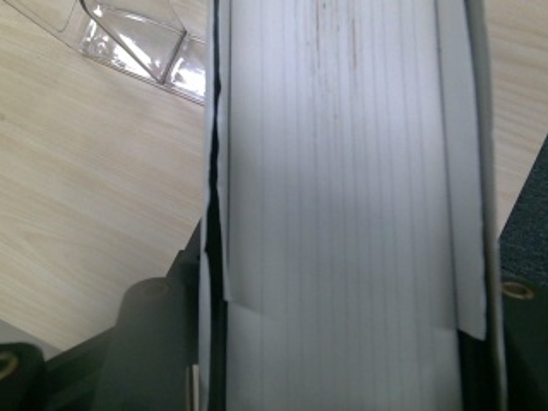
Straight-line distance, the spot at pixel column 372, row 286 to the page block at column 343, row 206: 1.5 cm.
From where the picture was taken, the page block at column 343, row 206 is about 6.6 cm away.
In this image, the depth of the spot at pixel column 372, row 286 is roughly 6.6 cm.
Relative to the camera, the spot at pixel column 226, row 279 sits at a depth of 6.7 cm.
